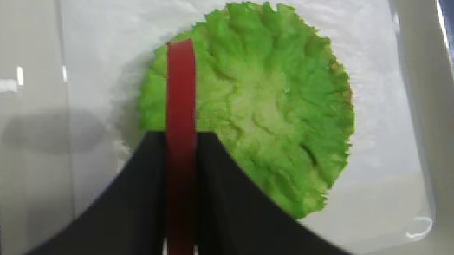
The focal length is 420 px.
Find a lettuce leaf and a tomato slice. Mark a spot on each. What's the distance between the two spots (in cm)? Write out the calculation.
Lettuce leaf: at (269, 110), depth ≈ 22.3 cm
Tomato slice: at (182, 79), depth ≈ 10.5 cm
Gap in the image plane ≈ 5.1 cm
Depth gap = 22.3 − 10.5 = 11.8 cm
Straight-line distance = √(gap in the image plane² + depth gap²) = √(5.1² + 11.8²) = 12.9 cm
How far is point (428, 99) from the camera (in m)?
0.262
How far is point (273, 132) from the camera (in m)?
0.222
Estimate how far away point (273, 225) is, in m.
0.071
